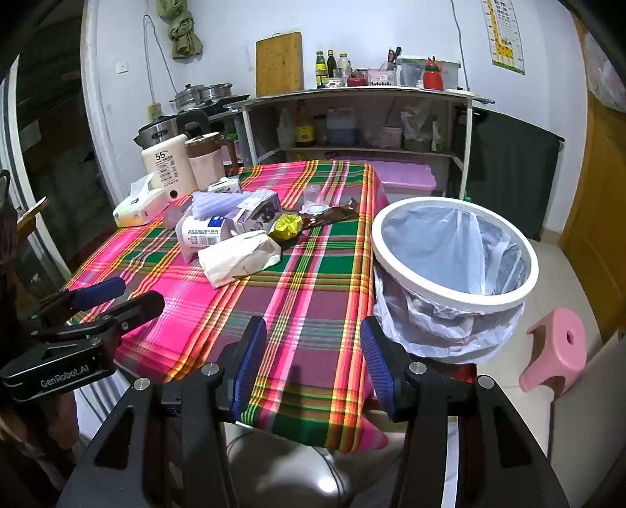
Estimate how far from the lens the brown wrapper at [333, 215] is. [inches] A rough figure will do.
13 in

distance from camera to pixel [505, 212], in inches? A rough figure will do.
40 in

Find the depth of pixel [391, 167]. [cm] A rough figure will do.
104 cm

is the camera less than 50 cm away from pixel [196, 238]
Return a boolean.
true

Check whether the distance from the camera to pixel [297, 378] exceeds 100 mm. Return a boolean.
true

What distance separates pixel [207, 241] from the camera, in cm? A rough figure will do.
29 cm

